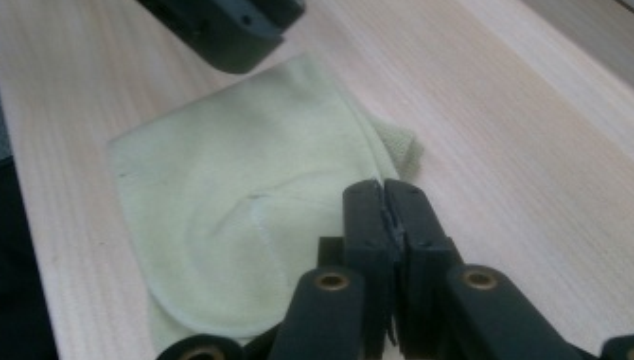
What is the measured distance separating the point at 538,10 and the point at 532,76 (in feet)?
0.124

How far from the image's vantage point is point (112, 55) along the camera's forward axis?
186 mm

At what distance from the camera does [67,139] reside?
16.7cm

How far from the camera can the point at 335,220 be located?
0.106 m

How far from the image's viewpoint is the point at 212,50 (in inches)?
4.74

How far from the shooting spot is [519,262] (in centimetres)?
12.4

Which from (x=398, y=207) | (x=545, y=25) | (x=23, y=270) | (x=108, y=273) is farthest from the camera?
(x=23, y=270)

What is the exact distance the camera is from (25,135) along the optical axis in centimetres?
17.1

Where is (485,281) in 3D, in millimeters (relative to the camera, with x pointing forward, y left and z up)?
(61, -26, -16)

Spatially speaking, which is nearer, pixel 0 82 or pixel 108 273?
pixel 108 273

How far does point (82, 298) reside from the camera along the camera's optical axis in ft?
0.445

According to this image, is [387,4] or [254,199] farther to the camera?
[387,4]

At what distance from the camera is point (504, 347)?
4.8cm

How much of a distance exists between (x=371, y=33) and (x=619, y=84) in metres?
0.099

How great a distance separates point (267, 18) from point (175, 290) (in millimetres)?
84

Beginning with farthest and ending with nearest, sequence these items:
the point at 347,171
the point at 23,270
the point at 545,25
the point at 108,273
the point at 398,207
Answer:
the point at 23,270
the point at 545,25
the point at 108,273
the point at 347,171
the point at 398,207

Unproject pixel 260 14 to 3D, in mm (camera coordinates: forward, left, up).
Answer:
(125, 17, 50)

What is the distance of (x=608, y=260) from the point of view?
12.0 cm

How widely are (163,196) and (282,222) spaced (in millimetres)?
46

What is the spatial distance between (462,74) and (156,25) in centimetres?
13.7

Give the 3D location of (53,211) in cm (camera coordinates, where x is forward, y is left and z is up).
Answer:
(15.2, 9.4, -1.1)

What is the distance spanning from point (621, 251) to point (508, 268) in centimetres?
3.6

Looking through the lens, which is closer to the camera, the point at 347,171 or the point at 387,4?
the point at 347,171
